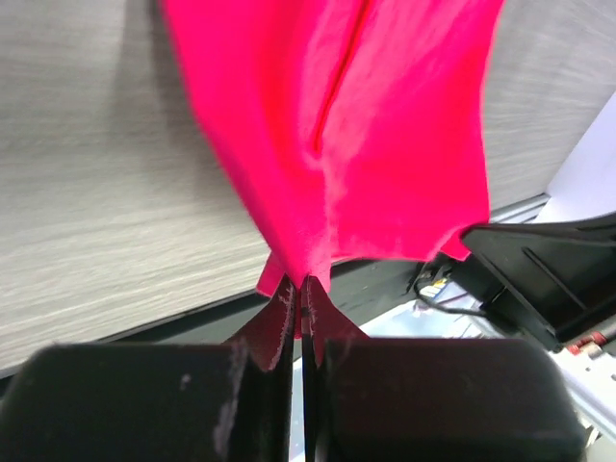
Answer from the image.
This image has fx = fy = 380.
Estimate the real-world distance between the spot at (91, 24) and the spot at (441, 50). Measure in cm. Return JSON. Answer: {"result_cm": 17.9}
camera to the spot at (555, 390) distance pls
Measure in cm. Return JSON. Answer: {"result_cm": 3.2}
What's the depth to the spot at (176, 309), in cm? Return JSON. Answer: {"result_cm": 22.9}
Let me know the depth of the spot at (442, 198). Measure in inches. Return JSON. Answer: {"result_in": 9.5}
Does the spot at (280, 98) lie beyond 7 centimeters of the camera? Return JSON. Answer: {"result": true}
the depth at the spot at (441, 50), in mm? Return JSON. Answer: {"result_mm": 216}
